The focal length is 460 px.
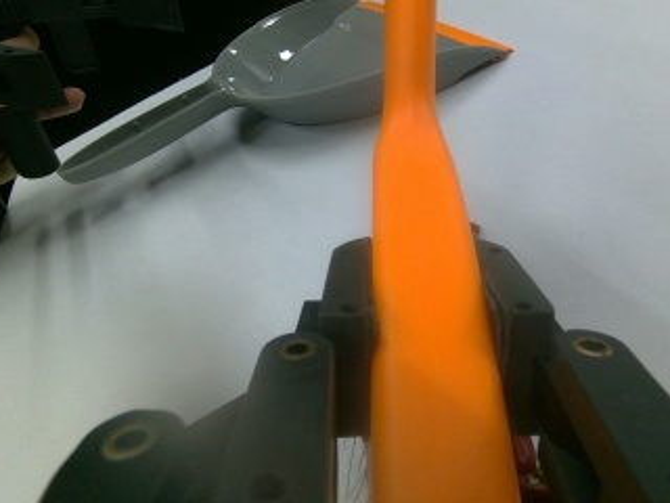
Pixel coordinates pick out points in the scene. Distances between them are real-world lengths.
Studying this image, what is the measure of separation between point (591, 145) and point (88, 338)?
244mm

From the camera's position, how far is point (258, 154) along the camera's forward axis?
282 millimetres

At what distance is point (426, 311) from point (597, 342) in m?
0.03

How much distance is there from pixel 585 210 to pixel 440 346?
4.64 inches

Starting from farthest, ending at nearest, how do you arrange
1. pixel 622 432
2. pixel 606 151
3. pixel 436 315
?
1. pixel 606 151
2. pixel 436 315
3. pixel 622 432

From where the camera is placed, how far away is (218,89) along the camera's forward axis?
286 millimetres

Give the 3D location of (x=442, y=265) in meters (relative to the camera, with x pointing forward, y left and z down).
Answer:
(0.082, -0.020, 0.003)

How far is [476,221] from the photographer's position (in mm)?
178

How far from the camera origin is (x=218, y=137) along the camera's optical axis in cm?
31.8

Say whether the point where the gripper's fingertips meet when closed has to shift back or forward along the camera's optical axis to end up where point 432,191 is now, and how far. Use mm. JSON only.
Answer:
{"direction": "back", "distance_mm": 23}

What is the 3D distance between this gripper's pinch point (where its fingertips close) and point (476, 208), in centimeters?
8.5

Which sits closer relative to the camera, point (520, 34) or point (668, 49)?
point (668, 49)

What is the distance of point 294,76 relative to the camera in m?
0.33

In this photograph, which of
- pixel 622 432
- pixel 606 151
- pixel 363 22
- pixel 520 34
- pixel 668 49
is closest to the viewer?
pixel 622 432

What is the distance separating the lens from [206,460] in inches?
2.44

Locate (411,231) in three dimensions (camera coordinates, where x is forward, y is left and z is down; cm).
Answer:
(8.5, -1.5, -0.4)

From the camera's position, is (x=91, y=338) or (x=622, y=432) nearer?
(x=622, y=432)

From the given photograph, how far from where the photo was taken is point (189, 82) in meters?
0.42

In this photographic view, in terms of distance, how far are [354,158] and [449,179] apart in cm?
15.4

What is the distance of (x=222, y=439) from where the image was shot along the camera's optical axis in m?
0.07

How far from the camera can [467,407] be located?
0.07 meters

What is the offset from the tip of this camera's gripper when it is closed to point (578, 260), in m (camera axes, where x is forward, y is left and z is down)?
(0.037, -0.064, -0.003)

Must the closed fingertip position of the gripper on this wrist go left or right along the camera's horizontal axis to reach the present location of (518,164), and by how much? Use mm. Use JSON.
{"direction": "right", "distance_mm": 60}

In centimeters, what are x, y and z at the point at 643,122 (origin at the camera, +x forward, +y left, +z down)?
(17.6, -12.8, -5.3)

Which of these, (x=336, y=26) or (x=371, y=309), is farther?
(x=336, y=26)

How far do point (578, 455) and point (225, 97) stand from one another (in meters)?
0.26
